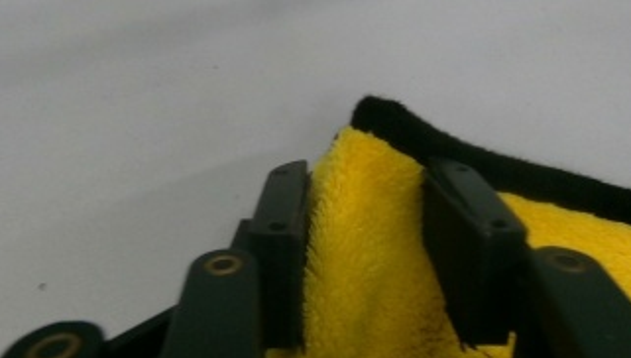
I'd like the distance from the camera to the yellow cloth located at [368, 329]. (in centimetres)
The z-distance from the camera to the yellow cloth located at [368, 329] is 8.6 cm.
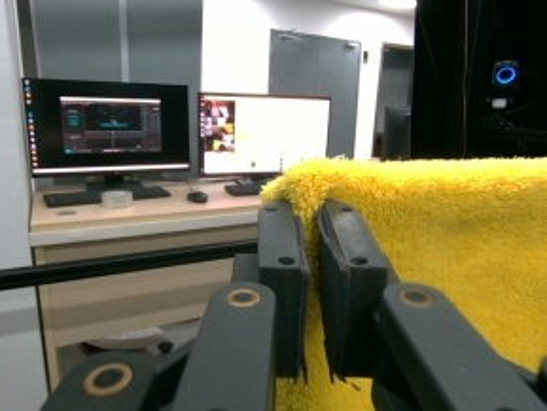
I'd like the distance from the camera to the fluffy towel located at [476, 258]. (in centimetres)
The z-distance from the camera to the fluffy towel located at [476, 258] is 14.2 cm.
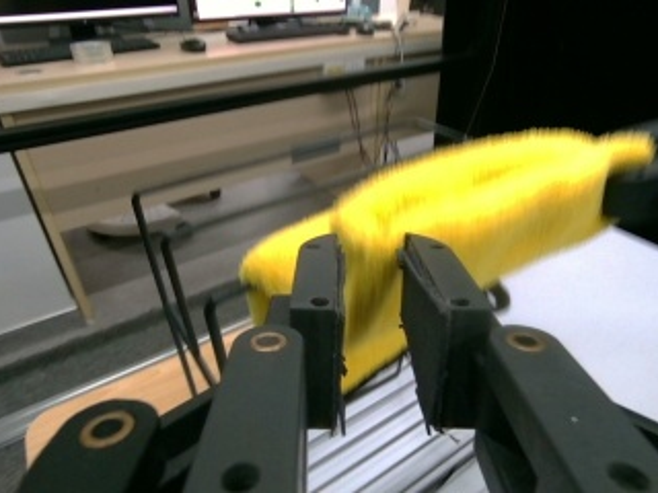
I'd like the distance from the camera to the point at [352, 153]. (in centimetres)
The z-distance from the camera to the point at [352, 153] is 173.7 cm.
